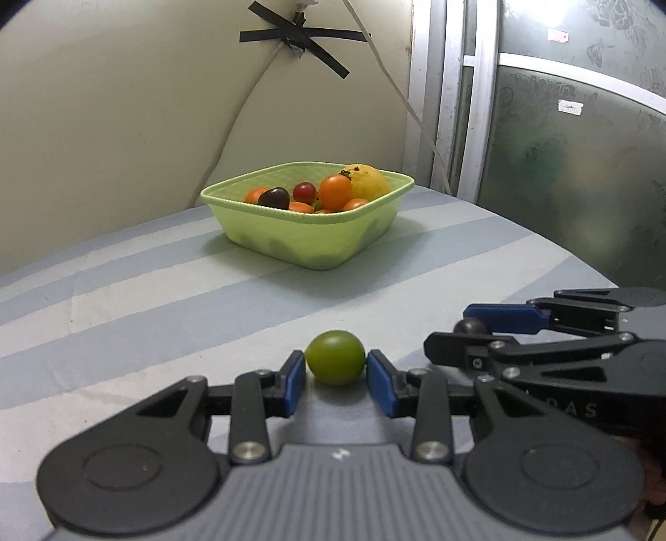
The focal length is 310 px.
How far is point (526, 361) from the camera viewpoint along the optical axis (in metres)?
0.107

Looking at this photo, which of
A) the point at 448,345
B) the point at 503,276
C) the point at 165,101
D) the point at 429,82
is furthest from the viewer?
the point at 429,82

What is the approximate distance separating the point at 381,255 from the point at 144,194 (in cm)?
34.8

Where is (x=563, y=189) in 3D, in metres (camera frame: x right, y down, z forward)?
(0.348, -0.150, 0.375)

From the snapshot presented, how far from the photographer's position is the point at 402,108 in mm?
538

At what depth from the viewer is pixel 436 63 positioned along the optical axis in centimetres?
46.3

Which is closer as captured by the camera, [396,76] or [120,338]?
[120,338]

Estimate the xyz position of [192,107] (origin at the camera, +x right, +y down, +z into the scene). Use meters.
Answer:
(-0.206, -0.250, 0.345)

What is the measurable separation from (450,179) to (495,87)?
0.220m

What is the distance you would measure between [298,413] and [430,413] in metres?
0.086

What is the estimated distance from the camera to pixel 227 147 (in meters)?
0.407

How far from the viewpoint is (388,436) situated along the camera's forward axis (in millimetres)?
133

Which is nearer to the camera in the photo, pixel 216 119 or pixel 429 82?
pixel 216 119

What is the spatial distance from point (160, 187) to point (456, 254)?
0.400 meters

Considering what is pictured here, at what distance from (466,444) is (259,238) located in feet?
0.712

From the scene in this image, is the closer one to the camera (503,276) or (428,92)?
(503,276)

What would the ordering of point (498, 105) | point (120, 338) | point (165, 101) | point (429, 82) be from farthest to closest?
point (429, 82), point (498, 105), point (165, 101), point (120, 338)

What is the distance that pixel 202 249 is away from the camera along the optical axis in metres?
0.286

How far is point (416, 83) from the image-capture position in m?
0.499

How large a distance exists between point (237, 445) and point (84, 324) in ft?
0.717

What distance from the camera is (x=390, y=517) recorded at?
1.58 inches

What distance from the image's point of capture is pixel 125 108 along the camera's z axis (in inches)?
11.37

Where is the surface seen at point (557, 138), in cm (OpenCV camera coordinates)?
(32.8, -22.2, 34.5)
